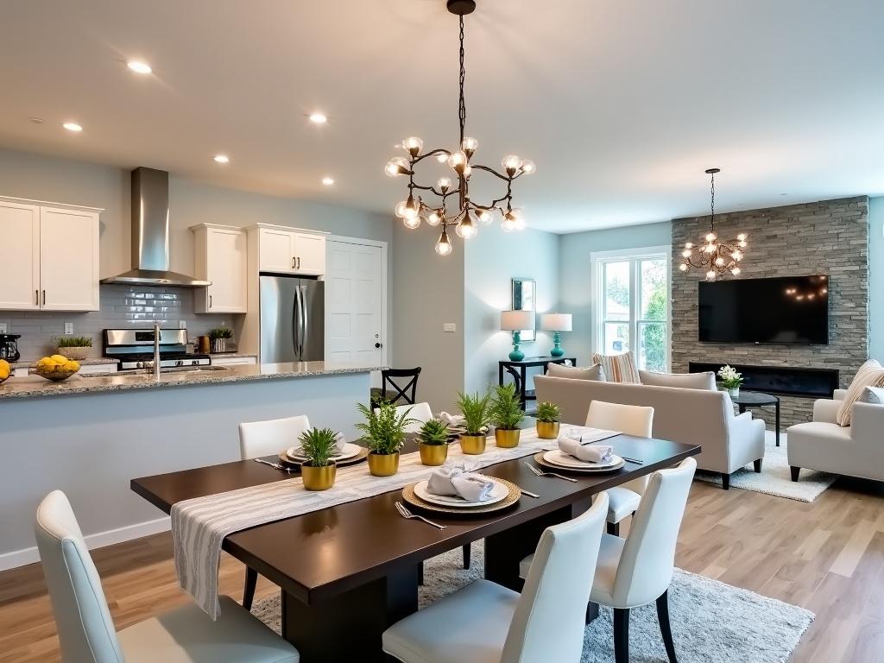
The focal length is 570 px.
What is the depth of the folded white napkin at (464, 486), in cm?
166.2
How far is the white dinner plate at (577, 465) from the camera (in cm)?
206.4
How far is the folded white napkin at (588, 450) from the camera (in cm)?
207.8
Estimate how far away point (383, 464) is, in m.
1.927
